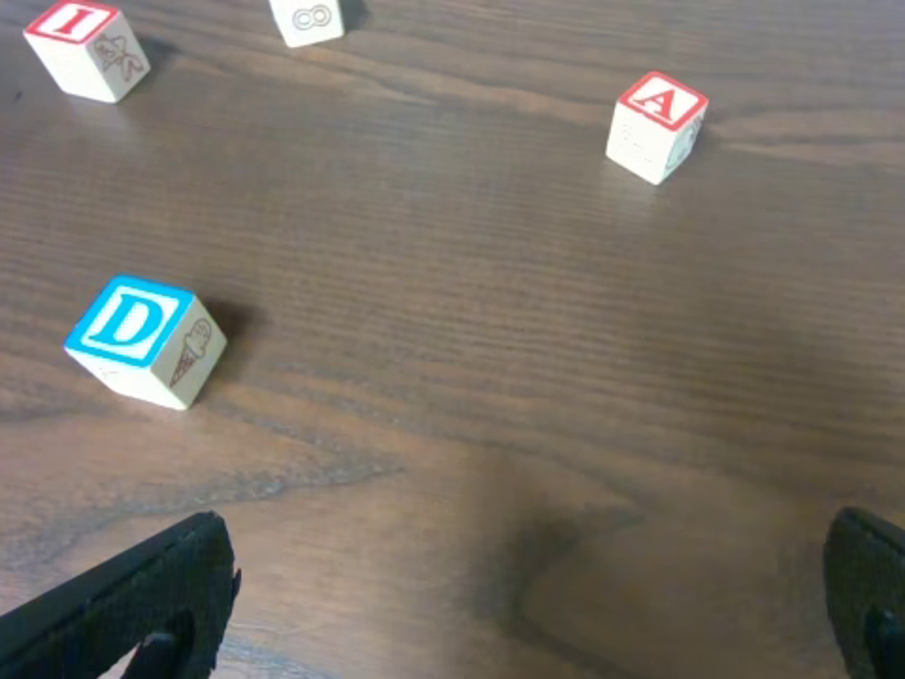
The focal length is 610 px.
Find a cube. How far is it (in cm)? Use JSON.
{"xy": [144, 340], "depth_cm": 18.9}
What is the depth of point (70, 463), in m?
0.199
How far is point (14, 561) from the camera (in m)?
0.183
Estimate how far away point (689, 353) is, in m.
0.231
